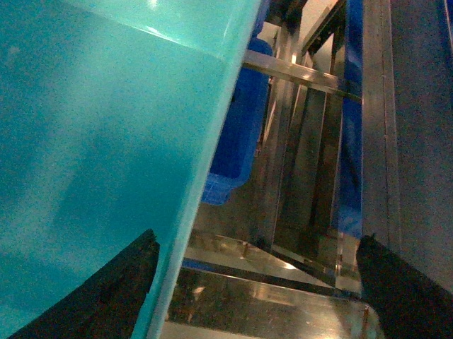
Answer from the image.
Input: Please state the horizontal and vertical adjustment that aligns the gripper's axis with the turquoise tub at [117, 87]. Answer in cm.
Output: Left: 8.6 centimetres, up: 2.7 centimetres.
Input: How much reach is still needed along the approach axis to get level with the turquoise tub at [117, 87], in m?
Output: 0.111 metres.
